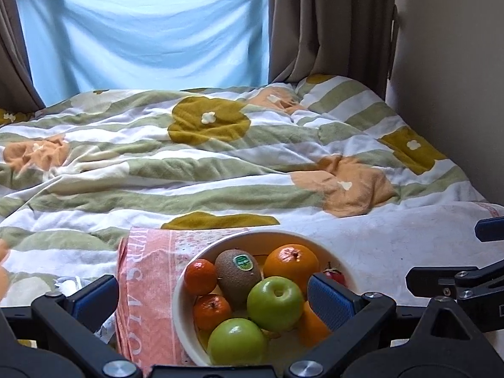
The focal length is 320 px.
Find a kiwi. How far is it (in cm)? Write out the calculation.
Position in the image: (237, 271)
Edge pixels: (218, 286), (258, 266)
Size in pixels = sqrt((258 - 218)^2 + (286 - 266)^2) = 45 px
True size: about 4.6 cm
Depth = focal length * true size / size in pixels = 320 * 4.6 / 45 = 32.7 cm
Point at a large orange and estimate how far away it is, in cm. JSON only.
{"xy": [292, 261], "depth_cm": 31.6}
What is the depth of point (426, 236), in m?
0.402
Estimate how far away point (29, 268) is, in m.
0.618
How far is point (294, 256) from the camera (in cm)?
32.0
